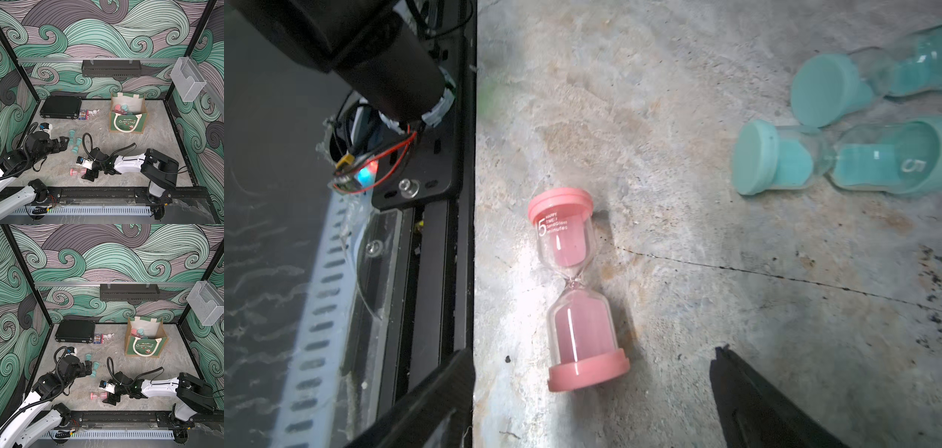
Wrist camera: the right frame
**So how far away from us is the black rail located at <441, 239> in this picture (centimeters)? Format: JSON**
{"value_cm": 19.8}

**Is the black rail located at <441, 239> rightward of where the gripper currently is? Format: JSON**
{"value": false}

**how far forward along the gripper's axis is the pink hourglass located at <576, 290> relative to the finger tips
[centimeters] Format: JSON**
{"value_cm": 5.2}

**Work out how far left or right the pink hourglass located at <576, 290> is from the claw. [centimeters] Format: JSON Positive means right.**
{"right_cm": -0.7}

